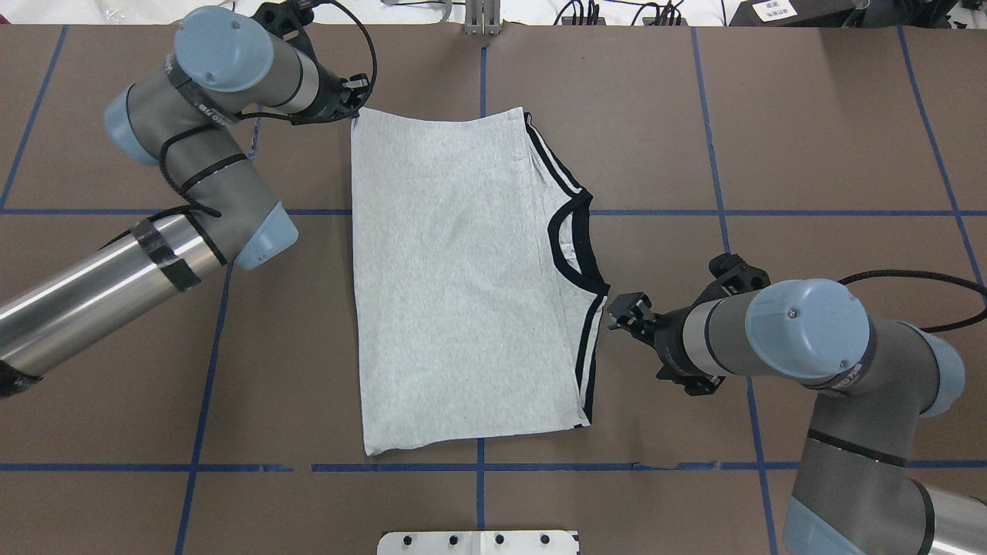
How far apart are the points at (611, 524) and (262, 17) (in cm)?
77.5
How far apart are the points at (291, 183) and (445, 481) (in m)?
0.549
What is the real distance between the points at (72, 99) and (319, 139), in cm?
46.9
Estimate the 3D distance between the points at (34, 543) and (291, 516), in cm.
33.0
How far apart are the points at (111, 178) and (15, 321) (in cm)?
52.6
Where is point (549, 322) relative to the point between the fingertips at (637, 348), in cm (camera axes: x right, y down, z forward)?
-10.7, -2.5, 10.3
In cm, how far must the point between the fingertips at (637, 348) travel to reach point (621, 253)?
20.5
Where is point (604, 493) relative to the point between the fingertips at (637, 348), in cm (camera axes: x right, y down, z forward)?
-3.8, 20.5, 2.5
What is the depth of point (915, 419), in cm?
44.1
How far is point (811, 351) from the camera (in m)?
0.400
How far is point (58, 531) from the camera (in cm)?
71.7
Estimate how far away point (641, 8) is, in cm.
117.7
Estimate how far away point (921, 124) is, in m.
0.976
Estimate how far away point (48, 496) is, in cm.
73.3
